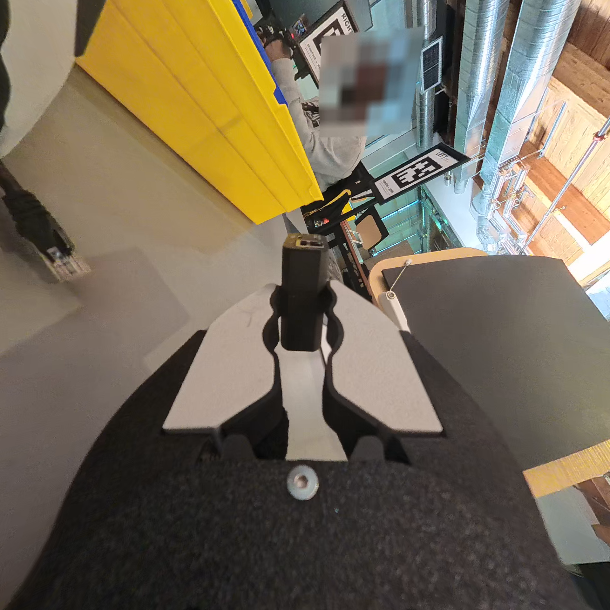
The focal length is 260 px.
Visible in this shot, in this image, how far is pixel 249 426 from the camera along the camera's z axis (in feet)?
0.223

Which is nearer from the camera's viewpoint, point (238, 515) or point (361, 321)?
point (238, 515)

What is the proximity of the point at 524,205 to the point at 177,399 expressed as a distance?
617.2 centimetres

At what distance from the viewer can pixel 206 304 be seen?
0.208 metres

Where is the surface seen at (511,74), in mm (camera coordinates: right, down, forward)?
(2196, -2442, 2715)

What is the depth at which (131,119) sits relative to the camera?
0.214 m

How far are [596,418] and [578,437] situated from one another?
49 mm

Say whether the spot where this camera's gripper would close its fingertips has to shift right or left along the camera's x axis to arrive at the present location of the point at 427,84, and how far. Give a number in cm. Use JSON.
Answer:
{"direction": "right", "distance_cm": 207.7}

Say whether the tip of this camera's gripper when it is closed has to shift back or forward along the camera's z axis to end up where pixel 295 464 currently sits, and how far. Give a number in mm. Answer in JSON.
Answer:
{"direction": "back", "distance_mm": 92}

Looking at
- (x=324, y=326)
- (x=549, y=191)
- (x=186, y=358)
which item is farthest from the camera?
(x=549, y=191)

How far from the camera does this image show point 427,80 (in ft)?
14.031

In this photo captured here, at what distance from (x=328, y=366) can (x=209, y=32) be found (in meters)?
0.233

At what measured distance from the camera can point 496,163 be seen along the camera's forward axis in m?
3.636

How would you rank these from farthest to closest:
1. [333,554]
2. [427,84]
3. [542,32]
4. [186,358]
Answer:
1. [427,84]
2. [542,32]
3. [186,358]
4. [333,554]

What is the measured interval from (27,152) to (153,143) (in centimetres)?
12.0

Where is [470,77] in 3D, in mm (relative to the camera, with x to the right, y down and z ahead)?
(2087, -2863, 3223)

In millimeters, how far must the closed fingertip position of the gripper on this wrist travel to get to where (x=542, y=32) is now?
3805

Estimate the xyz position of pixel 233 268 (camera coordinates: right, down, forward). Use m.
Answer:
(-0.076, -0.038, 0.269)

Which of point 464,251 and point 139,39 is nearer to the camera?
point 139,39

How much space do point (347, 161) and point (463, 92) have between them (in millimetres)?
3778

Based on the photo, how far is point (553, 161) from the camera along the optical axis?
356.0cm

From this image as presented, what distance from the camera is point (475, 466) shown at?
0.182 feet

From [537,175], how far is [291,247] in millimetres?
5149

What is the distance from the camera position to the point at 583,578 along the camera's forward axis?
166.52 inches

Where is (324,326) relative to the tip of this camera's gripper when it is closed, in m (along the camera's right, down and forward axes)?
(0.035, 0.046, 0.298)

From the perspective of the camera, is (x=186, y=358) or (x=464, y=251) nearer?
(x=186, y=358)

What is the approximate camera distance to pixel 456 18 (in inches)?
143.89
